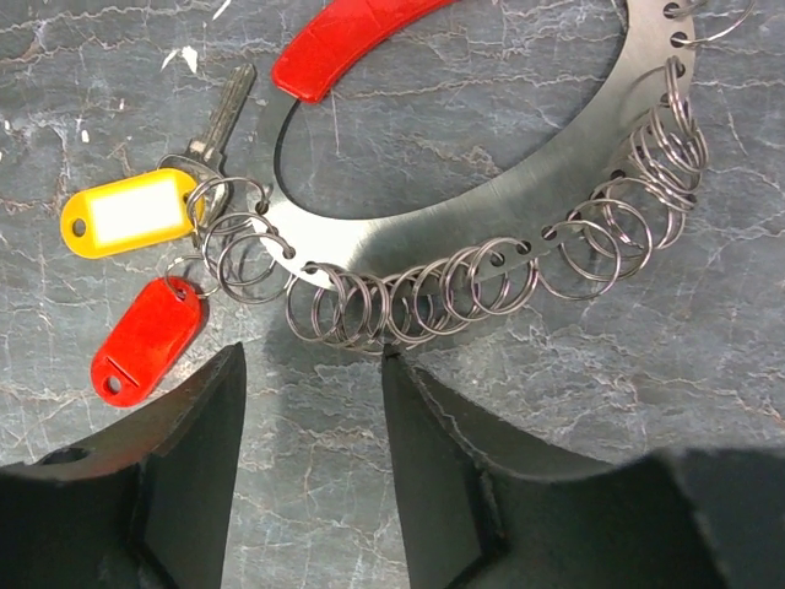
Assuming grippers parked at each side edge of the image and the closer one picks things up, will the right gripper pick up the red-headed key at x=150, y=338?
no
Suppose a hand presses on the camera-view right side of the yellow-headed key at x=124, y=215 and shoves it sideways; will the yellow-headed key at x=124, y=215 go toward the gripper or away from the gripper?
away from the gripper
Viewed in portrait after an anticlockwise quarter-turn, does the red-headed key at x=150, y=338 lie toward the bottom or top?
bottom
